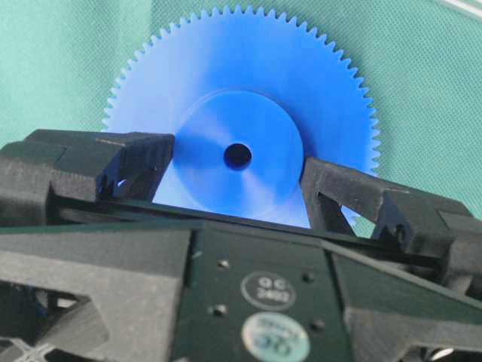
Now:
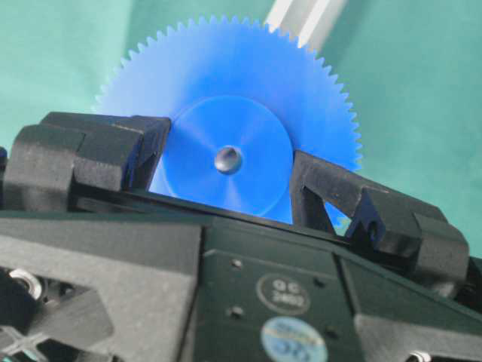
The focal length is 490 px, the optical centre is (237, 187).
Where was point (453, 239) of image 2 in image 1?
moved
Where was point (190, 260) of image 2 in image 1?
moved
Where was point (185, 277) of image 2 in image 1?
moved
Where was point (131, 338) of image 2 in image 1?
moved
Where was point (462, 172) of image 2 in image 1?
out of view
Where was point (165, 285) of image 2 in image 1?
moved
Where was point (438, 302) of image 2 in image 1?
on the gripper
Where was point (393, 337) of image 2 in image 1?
moved
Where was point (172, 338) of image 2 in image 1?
moved
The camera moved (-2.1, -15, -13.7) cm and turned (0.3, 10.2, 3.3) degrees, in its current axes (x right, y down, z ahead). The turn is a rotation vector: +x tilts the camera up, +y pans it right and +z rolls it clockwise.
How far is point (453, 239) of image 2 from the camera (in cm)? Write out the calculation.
In image 1: it moved, so can't triangulate
Estimated depth ≈ 12.3 cm
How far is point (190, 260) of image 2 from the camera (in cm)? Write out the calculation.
In image 1: it moved, so can't triangulate
Estimated depth ≈ 9.2 cm
